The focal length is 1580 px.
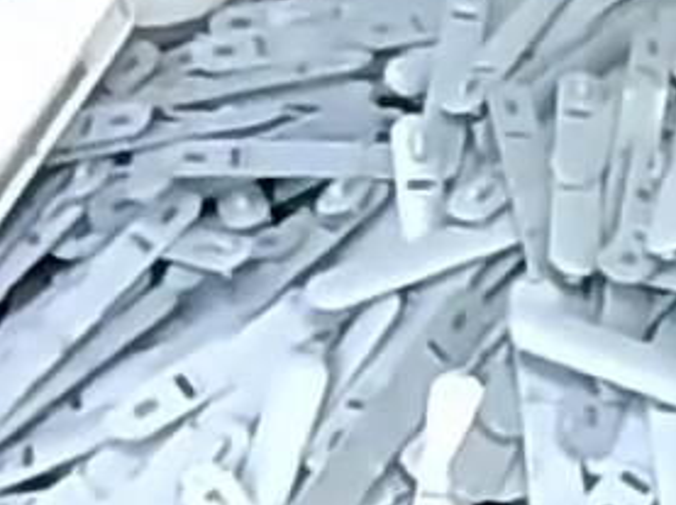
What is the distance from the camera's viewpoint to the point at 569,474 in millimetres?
423

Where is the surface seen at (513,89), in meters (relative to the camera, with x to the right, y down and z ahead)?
(0.056, -0.052, 0.504)

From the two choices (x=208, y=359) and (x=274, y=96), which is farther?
(x=274, y=96)

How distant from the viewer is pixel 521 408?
43.0 cm

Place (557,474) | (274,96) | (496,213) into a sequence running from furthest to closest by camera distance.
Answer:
(274,96)
(496,213)
(557,474)

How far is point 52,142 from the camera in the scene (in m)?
0.524

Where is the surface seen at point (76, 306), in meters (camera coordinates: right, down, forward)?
(-0.079, 0.016, 0.494)

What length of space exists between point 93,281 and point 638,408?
0.577 feet

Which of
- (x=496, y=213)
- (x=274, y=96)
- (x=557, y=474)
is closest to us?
(x=557, y=474)

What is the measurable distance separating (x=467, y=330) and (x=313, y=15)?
0.494 ft

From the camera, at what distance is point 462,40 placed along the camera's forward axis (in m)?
0.528

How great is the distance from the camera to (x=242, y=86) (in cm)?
53.0

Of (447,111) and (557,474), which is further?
(447,111)

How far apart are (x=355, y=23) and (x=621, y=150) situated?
11.3 centimetres

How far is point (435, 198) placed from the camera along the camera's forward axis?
486mm

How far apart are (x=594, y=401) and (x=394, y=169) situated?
0.345 ft

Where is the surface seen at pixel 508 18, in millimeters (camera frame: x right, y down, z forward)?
(58, -80, 537)

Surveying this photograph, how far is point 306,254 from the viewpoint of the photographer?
0.485 meters

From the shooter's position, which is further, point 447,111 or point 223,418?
point 447,111

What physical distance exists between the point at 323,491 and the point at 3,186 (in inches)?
6.29

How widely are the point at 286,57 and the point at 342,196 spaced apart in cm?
7.3

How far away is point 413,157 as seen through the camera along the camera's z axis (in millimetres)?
491

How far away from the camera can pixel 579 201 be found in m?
0.467
